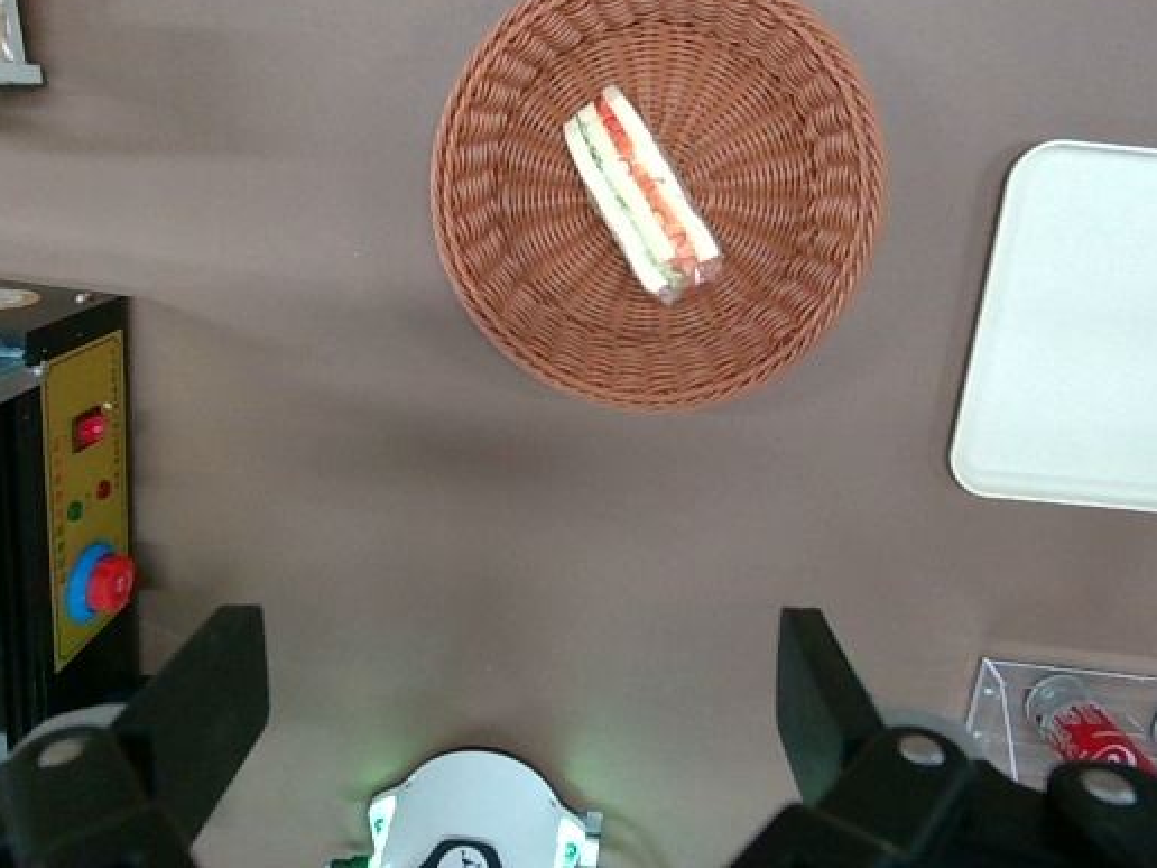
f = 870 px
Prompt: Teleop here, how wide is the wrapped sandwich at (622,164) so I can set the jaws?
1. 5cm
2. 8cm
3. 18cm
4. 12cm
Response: 1

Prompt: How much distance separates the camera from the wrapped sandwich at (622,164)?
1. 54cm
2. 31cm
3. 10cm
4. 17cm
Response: 1

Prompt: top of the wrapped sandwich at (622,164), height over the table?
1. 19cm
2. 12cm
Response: 2

